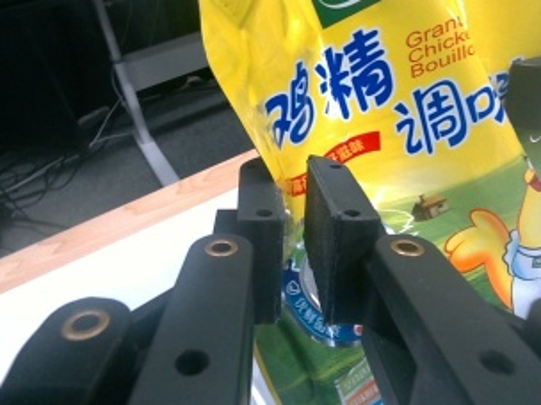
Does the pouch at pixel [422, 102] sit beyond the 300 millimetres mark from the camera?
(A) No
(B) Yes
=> (A) No
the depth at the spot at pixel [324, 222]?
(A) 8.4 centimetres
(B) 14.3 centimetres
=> (A) 8.4 centimetres
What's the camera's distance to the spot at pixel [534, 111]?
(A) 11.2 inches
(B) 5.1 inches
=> (B) 5.1 inches
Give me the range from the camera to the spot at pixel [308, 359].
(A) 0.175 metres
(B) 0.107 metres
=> (B) 0.107 metres
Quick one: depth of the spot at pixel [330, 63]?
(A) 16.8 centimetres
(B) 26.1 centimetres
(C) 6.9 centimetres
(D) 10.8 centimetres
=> (D) 10.8 centimetres
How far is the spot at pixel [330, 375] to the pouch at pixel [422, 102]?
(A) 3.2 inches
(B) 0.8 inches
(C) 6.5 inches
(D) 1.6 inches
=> (A) 3.2 inches
